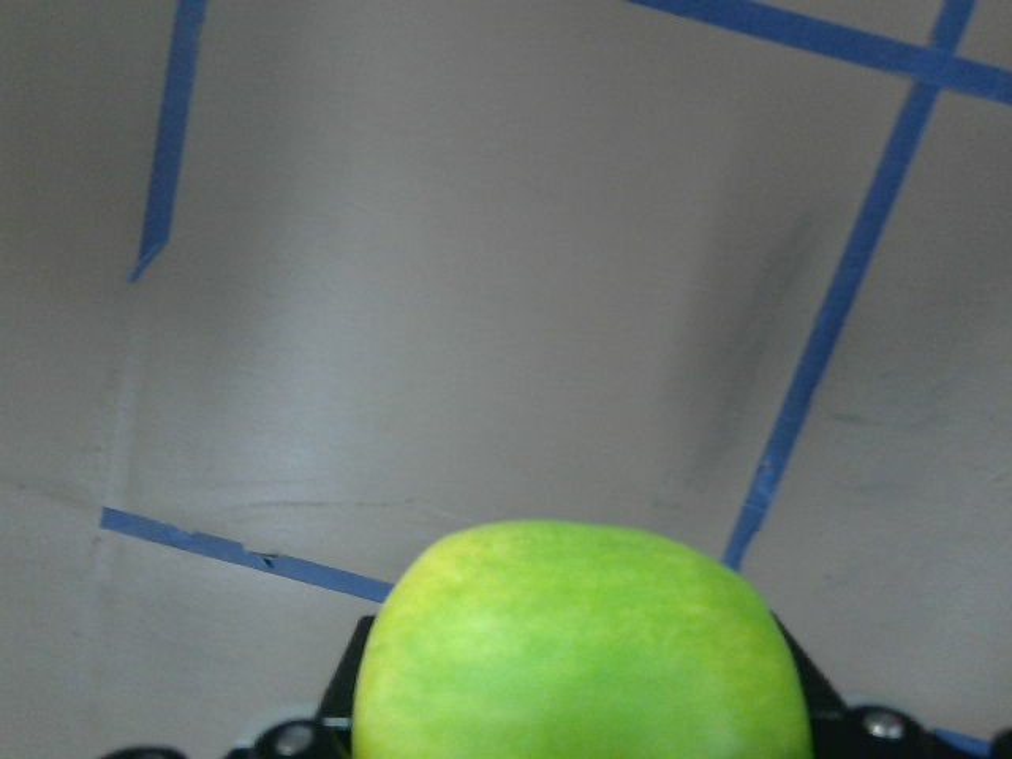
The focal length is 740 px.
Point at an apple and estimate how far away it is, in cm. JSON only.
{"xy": [535, 639], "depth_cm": 14.4}
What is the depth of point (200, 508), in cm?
29.5
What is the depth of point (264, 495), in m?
0.292
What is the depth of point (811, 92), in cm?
24.4
